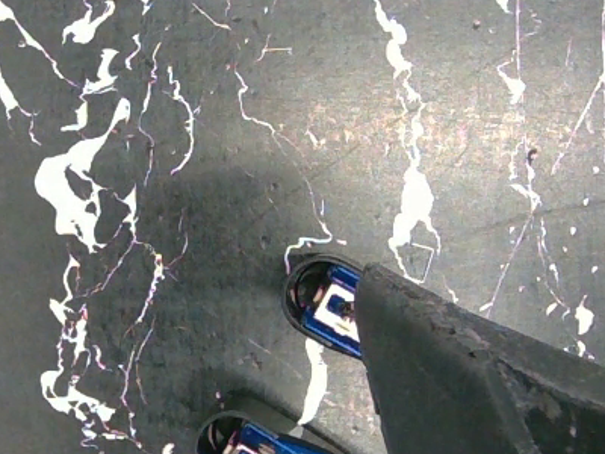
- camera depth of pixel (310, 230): 24.2 cm
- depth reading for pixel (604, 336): 24.9 cm
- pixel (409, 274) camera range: 24.5 cm
